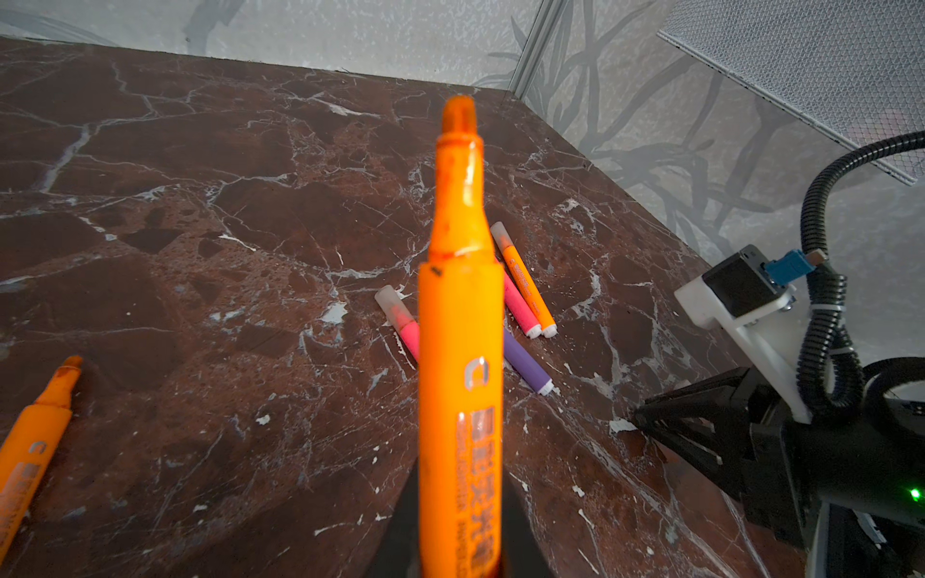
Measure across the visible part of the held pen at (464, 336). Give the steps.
Real size: about 1.4 cm
Edge pixels: (420, 336), (503, 337)
Size in the image = sqrt((503 - 420)^2 + (337 - 336)^2) = 83 px
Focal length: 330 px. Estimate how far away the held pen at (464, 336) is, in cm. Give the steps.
Depth = focal length * real size / size in the image = 330 * 1.4 / 83 = 5.6 cm
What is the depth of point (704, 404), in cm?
21.4
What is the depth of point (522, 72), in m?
0.728
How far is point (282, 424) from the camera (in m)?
0.183
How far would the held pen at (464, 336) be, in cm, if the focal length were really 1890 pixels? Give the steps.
Depth = focal length * real size / size in the image = 1890 * 1.4 / 83 = 31.9 cm
